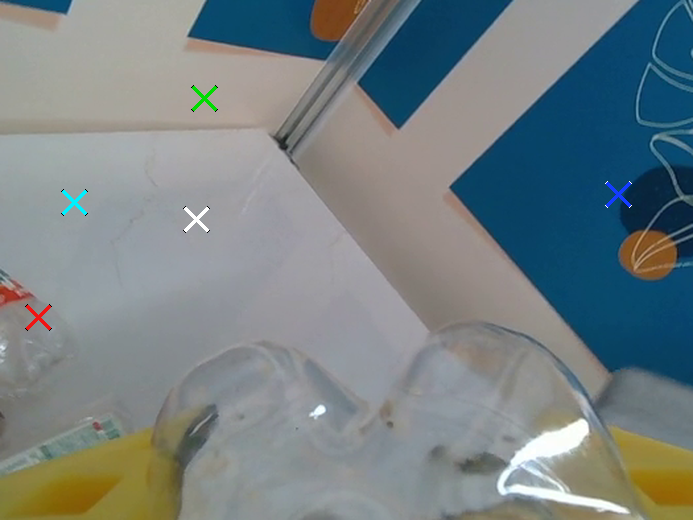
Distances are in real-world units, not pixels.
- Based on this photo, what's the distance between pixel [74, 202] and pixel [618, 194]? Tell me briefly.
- They're about 58.3 cm apart.
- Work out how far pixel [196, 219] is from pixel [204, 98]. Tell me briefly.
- Roughly 16.7 cm.
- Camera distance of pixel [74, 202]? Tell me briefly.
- Depth: 47.4 cm.
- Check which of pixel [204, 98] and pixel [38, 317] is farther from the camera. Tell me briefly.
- Pixel [204, 98] is further.
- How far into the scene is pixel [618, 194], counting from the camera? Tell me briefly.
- I'd estimate 60.1 cm.
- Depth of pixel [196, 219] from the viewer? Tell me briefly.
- It's roughly 55.9 cm from the lens.
